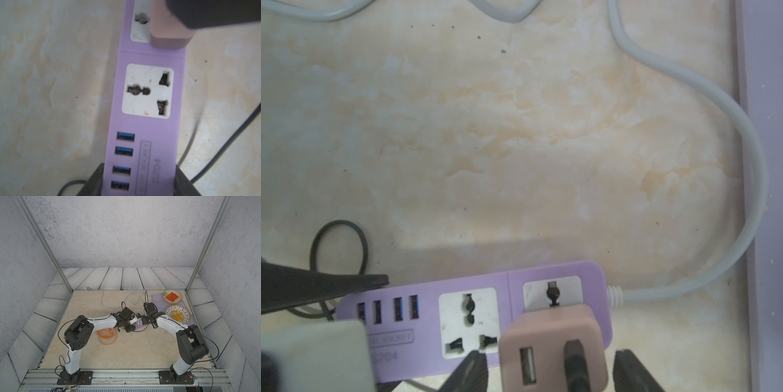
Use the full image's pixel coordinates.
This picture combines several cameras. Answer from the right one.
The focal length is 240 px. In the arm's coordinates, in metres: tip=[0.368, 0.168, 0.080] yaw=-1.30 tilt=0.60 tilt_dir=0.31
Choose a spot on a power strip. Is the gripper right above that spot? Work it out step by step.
Power strip: at (506, 296)
Going straight down, the gripper lands at: (552, 345)
Offset right in the image ≈ -0.025 m
Offset up in the image ≈ 0.011 m
Image right, in the arm's axes = (cos(yaw), sin(yaw)) = (cos(-1.30), sin(-1.30)) = (0.267, -0.964)
Image up, in the arm's axes = (-sin(yaw), cos(yaw)) = (0.964, 0.267)
Move = offset right × image right + offset up × image up = -0.025 × (0.267, -0.964) + 0.011 × (0.964, 0.267) = (0.004, 0.027) m
Goal = tip + move = (0.368, 0.168) + (0.004, 0.027) = (0.372, 0.195) m
Length of the move = √(0.004² + 0.027²) = 0.027 m
Lined up (within 0.02 m)? 0.027 ≥ 0.02, so no
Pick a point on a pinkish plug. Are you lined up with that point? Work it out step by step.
Pinkish plug: at (551, 327)
Going straight down, the gripper lands at: (552, 345)
Offset right in the image ≈ 0.000 m
Offset up in the image ≈ 0.006 m
Image right, in the arm's axes = (cos(yaw), sin(yaw)) = (cos(-1.30), sin(-1.30)) = (0.267, -0.964)
Image up, in the arm's axes = (-sin(yaw), cos(yaw)) = (0.964, 0.267)
Move = offset right × image right + offset up × image up = 0.000 × (0.267, -0.964) + 0.006 × (0.964, 0.267) = (0.006, 0.002) m
Goal = tip + move = (0.368, 0.168) + (0.006, 0.002) = (0.374, 0.170) m
Length of the move = √(0.006² + 0.002²) = 0.006 m
Lined up (within 0.02 m)? 0.006 < 0.02, so yes
